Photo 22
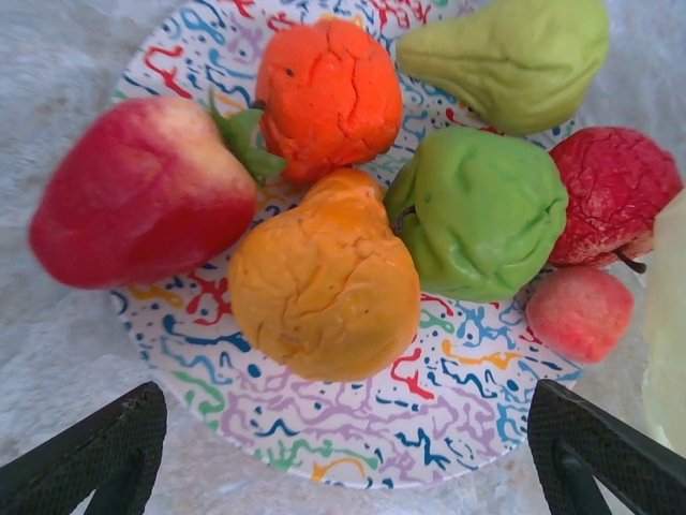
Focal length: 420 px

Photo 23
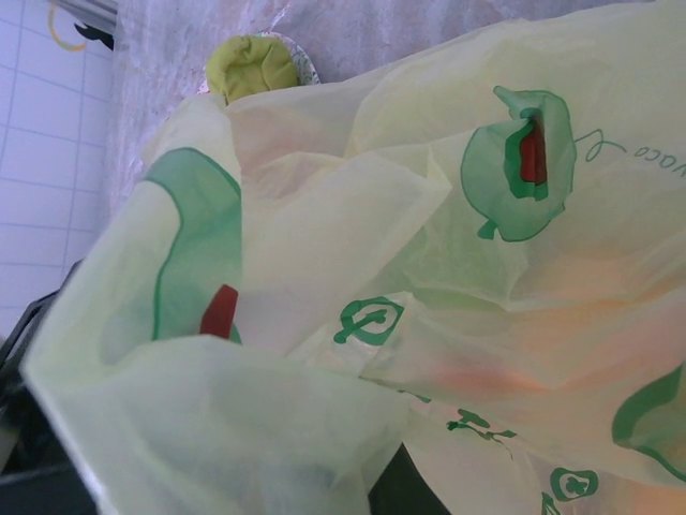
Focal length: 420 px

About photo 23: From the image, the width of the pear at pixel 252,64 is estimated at 4.1 cm.
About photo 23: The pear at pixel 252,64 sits 29.2 cm from the camera.
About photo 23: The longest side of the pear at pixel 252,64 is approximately 6.2 cm.
